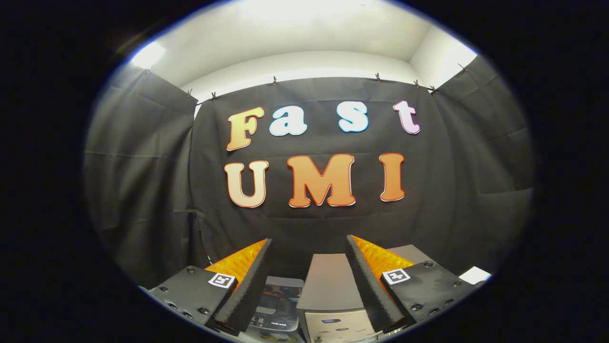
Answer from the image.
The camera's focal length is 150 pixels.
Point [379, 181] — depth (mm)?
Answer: Depth: 636 mm.
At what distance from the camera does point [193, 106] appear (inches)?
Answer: About 32.8 in from the camera.
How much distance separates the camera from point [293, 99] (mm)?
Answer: Estimated at 756 mm.
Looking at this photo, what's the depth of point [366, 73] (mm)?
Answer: 758 mm or so.
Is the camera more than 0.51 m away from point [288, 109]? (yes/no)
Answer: Yes
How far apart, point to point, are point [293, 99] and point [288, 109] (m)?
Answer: Somewhere around 0.085 m.
